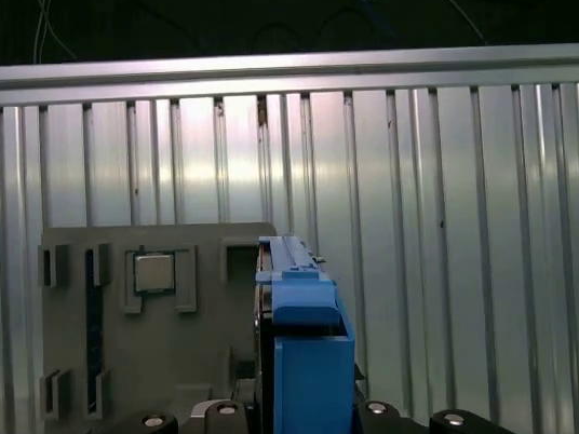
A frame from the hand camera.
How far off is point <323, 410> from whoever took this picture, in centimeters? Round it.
About 11 cm.

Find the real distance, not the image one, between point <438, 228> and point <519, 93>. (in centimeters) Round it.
~15 cm

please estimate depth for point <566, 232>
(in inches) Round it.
Roughly 16 in.

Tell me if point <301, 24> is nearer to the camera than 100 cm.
No

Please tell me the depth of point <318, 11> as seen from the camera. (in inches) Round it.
49 in or so.

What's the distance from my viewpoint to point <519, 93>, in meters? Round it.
Somewhere near 0.42 m.

